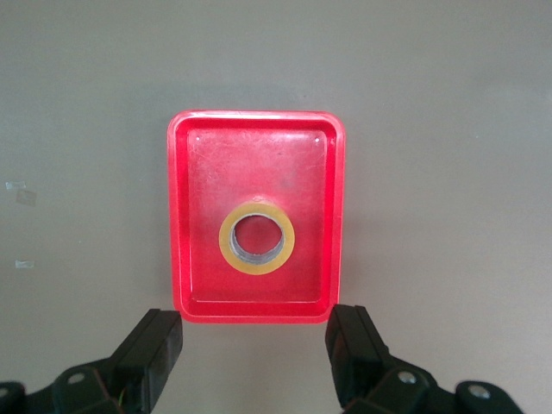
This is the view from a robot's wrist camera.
1. Someone mistakenly called the bigger of these two the smaller one. Which did they call smaller, the red tray at x=255, y=177 or the tape?
the red tray
2. To describe the red tray at x=255, y=177 compared to the tape in real life, which word is inaccurate, bigger or smaller?
smaller
